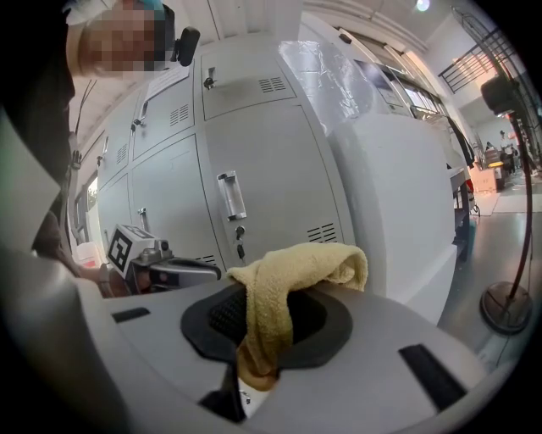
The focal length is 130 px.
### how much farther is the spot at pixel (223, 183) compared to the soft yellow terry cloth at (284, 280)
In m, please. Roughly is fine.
0.19

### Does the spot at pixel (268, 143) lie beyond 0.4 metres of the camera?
no

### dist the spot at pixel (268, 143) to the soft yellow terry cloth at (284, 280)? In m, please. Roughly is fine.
0.29

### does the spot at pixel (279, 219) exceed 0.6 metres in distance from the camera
no

